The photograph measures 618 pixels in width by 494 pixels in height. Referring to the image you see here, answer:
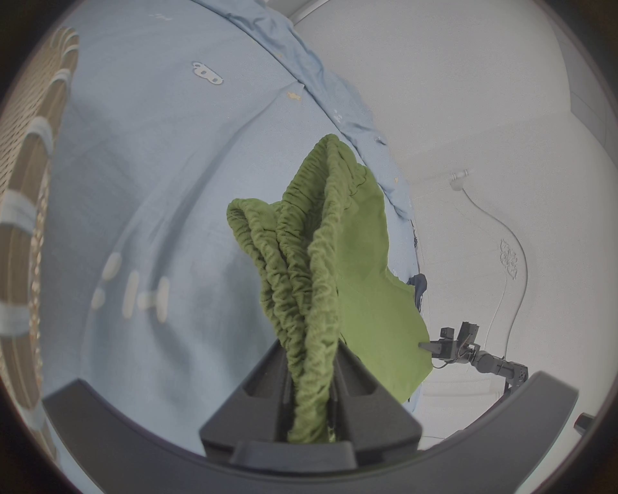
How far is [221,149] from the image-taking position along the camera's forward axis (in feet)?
0.436

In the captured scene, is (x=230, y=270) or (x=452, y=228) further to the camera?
(x=452, y=228)

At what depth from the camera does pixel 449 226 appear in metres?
0.868

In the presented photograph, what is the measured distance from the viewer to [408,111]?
1024 mm

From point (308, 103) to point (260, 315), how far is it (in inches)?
17.03

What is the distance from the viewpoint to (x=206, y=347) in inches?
3.65

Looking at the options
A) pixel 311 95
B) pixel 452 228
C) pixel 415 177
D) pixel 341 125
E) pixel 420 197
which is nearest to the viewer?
pixel 311 95

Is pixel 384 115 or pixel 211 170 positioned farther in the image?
pixel 384 115

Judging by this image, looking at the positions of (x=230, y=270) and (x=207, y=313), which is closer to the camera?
(x=207, y=313)

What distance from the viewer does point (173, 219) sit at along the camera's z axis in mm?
94

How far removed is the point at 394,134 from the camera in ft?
4.069

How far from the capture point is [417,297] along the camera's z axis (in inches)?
23.00

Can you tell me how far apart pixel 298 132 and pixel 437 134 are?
172.0 centimetres

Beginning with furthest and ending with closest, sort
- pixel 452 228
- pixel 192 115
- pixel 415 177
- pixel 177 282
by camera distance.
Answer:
1. pixel 415 177
2. pixel 452 228
3. pixel 192 115
4. pixel 177 282

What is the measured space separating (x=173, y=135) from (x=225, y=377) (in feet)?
0.637

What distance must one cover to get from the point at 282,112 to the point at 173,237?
25.4 cm

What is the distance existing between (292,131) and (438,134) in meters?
1.746

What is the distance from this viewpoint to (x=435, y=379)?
57.4cm

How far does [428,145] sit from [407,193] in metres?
1.075

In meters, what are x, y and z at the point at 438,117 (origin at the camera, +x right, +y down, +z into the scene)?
(1.127, -1.129, 0.985)

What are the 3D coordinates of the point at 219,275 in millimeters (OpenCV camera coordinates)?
(-66, 21, 114)

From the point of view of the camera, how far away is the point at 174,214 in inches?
3.74

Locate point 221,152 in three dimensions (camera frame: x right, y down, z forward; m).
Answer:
(-0.082, -0.088, 0.132)
